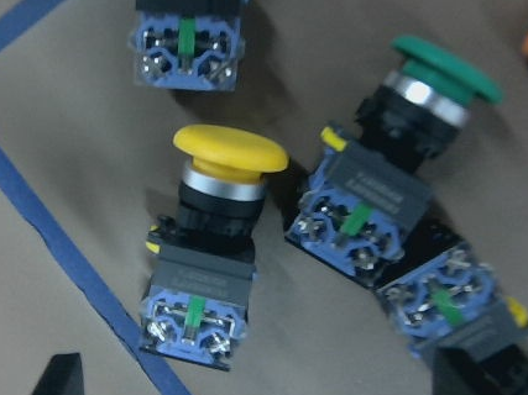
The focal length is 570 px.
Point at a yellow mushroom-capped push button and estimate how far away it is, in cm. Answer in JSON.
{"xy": [225, 153], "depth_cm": 17.8}
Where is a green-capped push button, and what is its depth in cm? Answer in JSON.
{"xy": [432, 64], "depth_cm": 17.3}
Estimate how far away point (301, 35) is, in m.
0.206
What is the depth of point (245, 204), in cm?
18.5
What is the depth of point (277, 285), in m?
0.219
